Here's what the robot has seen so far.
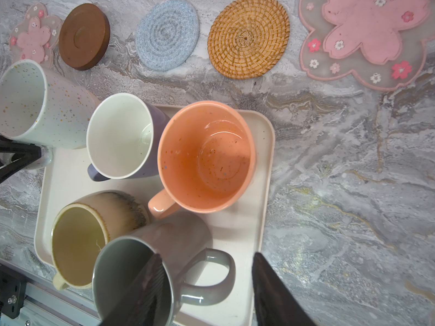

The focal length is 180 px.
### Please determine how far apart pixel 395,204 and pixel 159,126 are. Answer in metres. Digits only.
0.258

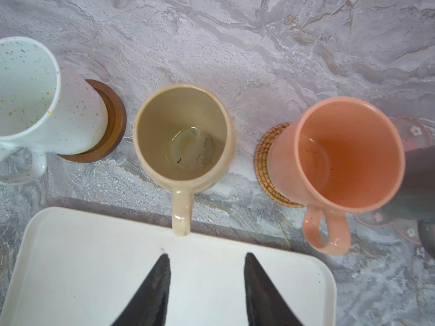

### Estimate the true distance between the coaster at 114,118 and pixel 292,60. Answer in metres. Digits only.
0.267

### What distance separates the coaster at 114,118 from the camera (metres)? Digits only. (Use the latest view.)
0.243

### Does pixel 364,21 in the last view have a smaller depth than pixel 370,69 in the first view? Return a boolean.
false

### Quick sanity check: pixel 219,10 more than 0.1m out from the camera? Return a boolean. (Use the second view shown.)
true

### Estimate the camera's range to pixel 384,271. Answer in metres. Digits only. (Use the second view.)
0.247

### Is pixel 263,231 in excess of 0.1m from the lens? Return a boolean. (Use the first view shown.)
true

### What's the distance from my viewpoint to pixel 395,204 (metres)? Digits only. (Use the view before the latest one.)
0.208

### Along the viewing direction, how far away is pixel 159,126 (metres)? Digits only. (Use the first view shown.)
0.185

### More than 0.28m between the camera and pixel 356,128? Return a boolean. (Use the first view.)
false

